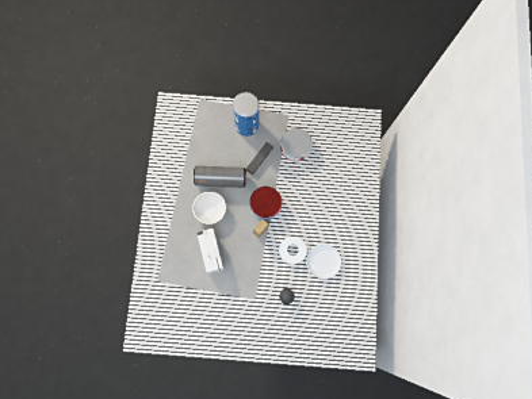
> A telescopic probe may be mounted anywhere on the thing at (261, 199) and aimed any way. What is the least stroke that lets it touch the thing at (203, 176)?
2.7 cm.
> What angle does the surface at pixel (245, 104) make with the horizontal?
0 deg.
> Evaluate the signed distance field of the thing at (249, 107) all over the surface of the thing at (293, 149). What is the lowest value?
7.2 cm.
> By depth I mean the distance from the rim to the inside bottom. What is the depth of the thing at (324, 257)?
1.0 cm.
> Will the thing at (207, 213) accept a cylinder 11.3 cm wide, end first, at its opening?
Nope.
